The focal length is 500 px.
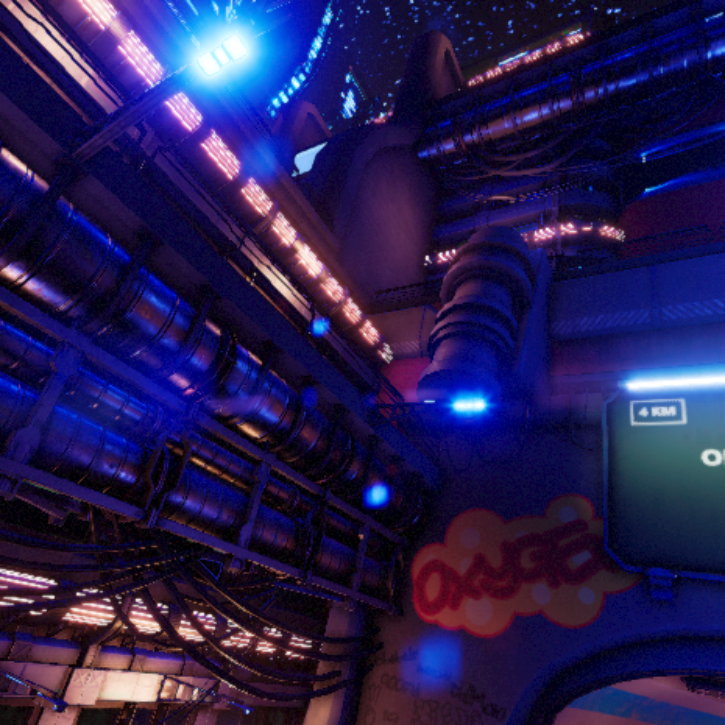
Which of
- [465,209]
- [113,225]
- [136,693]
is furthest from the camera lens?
[465,209]

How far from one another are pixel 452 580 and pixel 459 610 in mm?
933

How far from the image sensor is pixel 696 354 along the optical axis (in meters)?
18.5

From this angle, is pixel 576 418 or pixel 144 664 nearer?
pixel 144 664

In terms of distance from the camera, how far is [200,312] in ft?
31.0

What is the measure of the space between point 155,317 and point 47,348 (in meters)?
1.94

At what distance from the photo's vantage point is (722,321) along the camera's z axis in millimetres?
18661

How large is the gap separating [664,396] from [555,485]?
4232 mm

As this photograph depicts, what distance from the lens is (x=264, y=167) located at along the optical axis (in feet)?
73.2

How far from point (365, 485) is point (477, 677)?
6.74 meters

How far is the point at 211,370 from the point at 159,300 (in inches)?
65.9

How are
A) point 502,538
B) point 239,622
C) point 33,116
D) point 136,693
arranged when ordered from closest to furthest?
point 33,116 < point 239,622 < point 136,693 < point 502,538

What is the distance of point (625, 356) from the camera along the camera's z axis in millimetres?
19715

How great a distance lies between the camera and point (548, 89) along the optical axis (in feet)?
113

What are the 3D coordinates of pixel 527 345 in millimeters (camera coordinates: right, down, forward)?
(5791, -527, 17918)

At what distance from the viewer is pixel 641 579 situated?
543 inches

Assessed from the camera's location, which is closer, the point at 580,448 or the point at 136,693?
the point at 136,693

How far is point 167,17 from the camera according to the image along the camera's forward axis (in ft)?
60.4

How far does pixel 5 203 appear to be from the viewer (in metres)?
6.92

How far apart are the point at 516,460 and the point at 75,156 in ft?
50.0

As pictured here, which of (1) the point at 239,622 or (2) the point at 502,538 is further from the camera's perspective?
(2) the point at 502,538

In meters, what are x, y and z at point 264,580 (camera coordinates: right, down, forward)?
(-2.72, 6.03, 13.20)

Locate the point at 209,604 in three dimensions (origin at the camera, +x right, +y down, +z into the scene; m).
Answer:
(-3.31, 5.24, 10.29)
